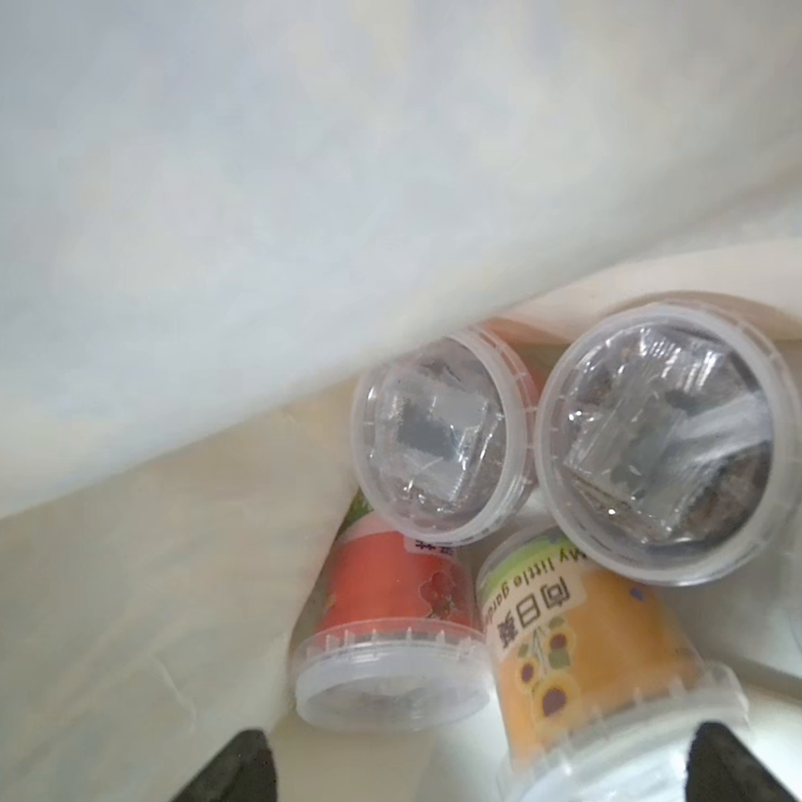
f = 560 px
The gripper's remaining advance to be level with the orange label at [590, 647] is 0.04 m.
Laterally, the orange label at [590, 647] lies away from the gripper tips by 0.03 m right.
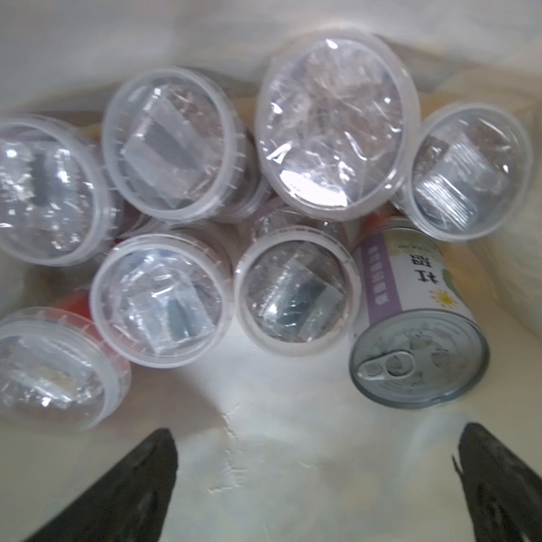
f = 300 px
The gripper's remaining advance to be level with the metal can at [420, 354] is 0.06 m.
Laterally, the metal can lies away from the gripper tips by 0.05 m right.
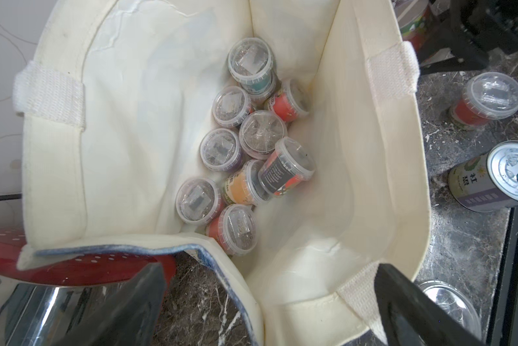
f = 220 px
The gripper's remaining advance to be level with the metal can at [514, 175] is 0.16 m.
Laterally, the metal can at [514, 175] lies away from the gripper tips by 0.30 m right.
